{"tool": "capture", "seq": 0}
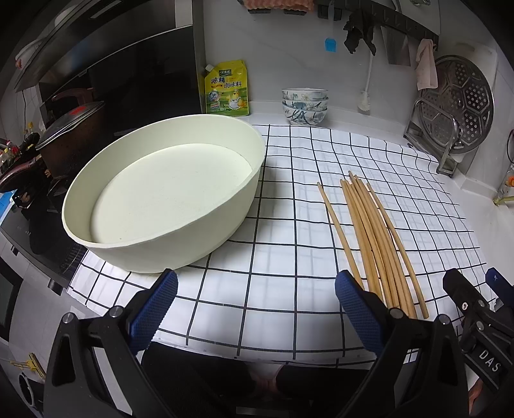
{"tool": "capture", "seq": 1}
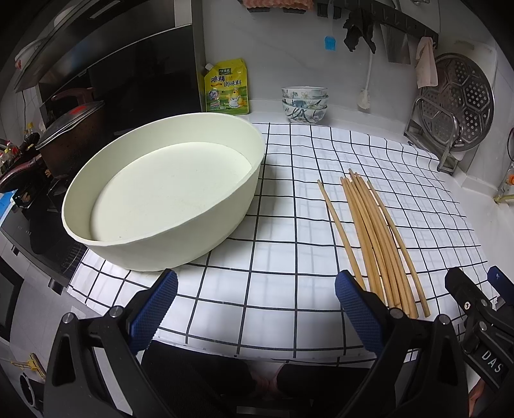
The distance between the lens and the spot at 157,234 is 13.3 cm.
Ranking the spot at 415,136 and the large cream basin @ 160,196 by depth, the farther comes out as the spot at 415,136.
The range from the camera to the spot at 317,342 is 14.3 cm.
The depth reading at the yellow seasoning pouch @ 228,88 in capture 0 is 48.2 cm.
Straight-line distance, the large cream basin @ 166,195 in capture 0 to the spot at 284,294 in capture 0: 19.6 cm.
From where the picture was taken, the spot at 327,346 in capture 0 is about 14.1 cm away.
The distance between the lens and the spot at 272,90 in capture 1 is 49.6 cm.
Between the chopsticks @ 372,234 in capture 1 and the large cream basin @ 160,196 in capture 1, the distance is 28.6 cm.
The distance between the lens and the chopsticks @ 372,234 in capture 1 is 22.0 cm.
